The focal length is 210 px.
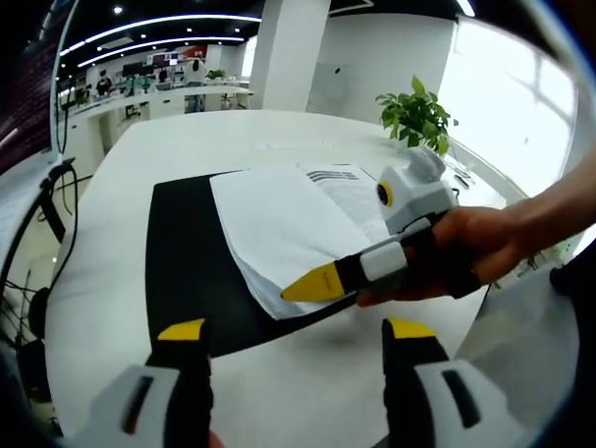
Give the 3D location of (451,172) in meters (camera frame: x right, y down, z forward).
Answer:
(0.863, -0.295, 0.907)

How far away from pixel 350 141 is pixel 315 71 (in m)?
3.261

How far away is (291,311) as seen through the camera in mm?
194

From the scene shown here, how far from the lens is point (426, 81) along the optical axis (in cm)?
170.1

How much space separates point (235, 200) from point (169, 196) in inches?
4.73

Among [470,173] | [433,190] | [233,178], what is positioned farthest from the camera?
[470,173]

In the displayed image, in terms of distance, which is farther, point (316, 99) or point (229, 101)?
point (229, 101)

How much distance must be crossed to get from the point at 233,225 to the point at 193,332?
0.205 meters

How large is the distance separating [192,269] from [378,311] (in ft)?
0.723

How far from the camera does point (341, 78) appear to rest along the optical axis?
2649 mm

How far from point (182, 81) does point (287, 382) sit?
16.959ft

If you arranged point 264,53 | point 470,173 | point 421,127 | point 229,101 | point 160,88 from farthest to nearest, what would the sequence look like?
point 229,101 → point 160,88 → point 264,53 → point 470,173 → point 421,127

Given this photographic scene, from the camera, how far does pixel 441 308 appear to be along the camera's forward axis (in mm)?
224

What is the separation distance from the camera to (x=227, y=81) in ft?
13.447

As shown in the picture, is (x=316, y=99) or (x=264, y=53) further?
(x=316, y=99)

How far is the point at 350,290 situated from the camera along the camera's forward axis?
0.162 meters

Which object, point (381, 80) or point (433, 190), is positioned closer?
point (433, 190)

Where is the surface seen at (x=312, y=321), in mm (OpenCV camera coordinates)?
(15, 100, 195)

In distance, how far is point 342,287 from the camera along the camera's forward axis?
6.36 inches

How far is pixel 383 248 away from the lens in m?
0.151

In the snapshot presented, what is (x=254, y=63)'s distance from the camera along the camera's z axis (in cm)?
234.7

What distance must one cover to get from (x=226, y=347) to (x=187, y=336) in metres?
0.099

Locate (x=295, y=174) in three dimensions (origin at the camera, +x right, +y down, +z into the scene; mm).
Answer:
(-6, -101, 414)
